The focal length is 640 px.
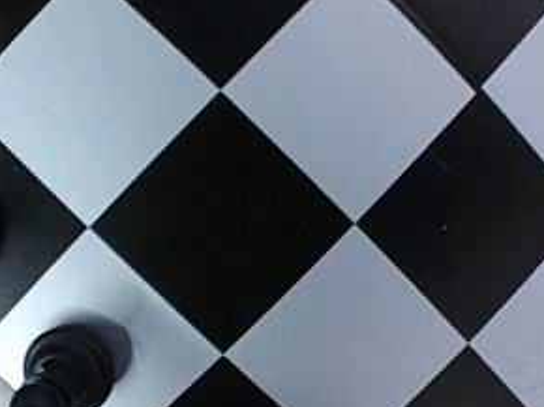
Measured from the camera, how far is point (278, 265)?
4.24 inches

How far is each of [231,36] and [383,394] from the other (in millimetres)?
68

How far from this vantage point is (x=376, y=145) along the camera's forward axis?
4.23 inches

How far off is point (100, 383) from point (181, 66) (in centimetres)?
5.4

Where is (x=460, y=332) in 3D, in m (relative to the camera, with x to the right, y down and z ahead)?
(0.035, 0.023, 0.112)

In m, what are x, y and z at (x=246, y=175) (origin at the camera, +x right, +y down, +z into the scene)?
(-0.004, -0.005, 0.106)

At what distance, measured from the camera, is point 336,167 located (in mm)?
107

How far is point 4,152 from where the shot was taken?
0.333 ft

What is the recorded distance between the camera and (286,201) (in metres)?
0.11

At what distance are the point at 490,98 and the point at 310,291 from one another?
0.05 meters

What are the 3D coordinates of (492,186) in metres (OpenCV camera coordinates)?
(0.039, -0.003, 0.111)

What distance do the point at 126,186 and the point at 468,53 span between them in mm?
63

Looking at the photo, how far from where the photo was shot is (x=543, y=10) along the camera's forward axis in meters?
0.11

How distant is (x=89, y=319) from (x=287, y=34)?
0.192 feet

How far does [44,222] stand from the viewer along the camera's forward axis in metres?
0.10

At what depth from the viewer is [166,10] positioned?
102mm

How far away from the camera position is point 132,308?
10.6 cm

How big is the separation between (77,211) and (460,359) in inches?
2.87
